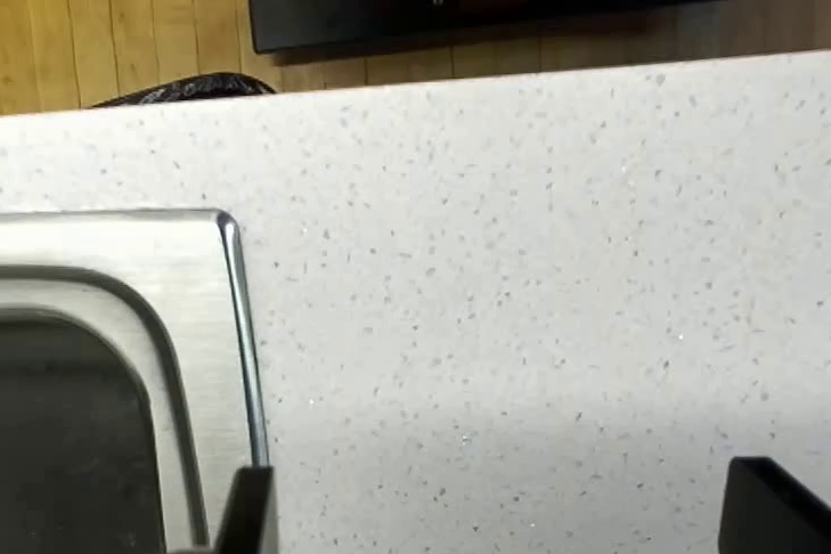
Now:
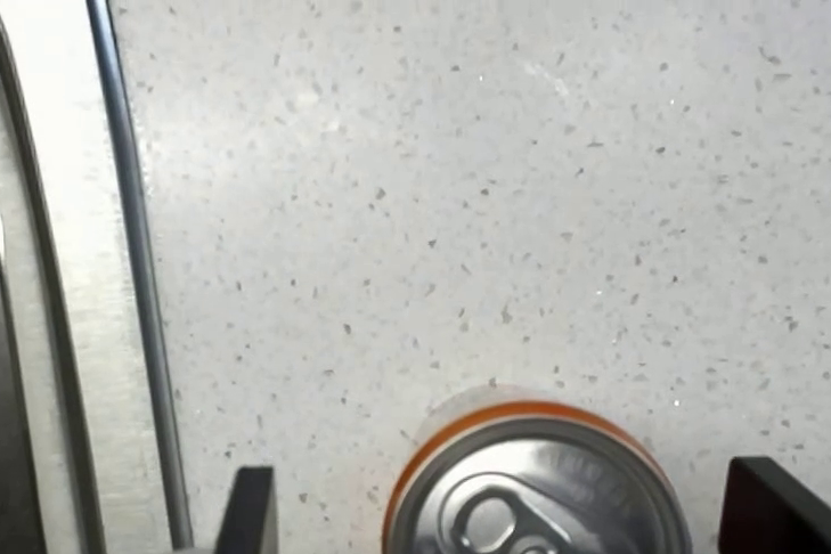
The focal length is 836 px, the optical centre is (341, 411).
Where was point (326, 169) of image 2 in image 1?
[395, 452]
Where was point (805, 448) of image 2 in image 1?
out of view
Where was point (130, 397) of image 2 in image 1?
out of view
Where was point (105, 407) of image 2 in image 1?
out of view
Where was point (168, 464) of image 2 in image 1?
out of view
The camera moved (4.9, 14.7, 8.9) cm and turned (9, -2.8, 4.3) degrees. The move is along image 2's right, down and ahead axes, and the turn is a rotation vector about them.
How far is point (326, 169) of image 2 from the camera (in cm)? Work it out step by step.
Same point in image 1: (395, 452)
Lens distortion: small
Corrected for the turn = (395, 452) rotated by (-9, 2.8, -4.3) degrees = (446, 580)
Disparity in y = 580 - 169 = 411 px
Pixels from centre = 580 - 411 = 169 px
Depth = (focal length · move down - pixels from centre · move ahead) / disparity = (836 · 14.7 - 169 · 8.9) / 411 = (12289.2 - 1504.1) / 411 = 10785.1 / 411 = 26.2 cm
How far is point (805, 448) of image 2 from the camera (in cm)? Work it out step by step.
Same point in image 1: out of view, so can't triangulate
Depth ≈ 24.9 cm
